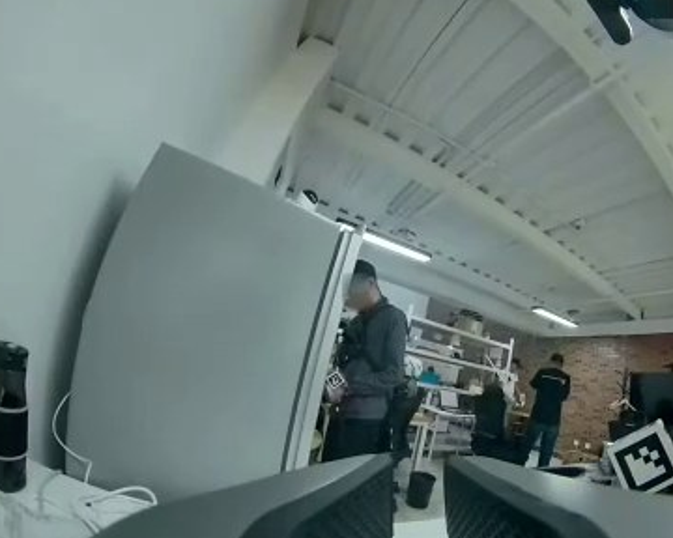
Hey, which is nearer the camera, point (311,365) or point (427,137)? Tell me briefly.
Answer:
Point (311,365) is nearer.
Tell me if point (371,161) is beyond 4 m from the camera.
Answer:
Nope
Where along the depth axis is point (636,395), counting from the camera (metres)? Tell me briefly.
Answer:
It's about 2.13 m away.
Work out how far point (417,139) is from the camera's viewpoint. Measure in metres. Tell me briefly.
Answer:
Maybe 2.22 m.
